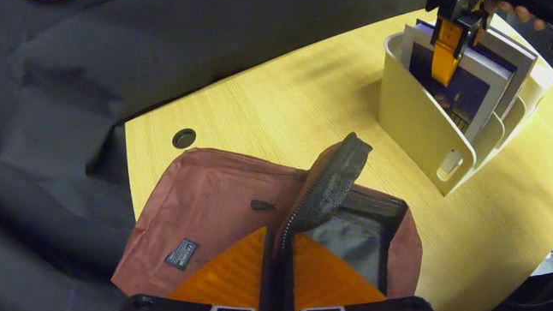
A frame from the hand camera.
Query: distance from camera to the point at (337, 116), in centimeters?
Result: I'd estimate 54.3 centimeters.
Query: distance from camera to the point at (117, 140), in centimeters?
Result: I'd estimate 60.1 centimeters.
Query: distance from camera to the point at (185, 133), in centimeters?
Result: I'd estimate 57.9 centimeters.
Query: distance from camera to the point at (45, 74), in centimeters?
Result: I'd estimate 37.9 centimeters.
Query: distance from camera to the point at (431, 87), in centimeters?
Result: I'd estimate 34.8 centimeters.
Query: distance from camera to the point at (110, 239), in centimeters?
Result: I'd estimate 48.7 centimeters.
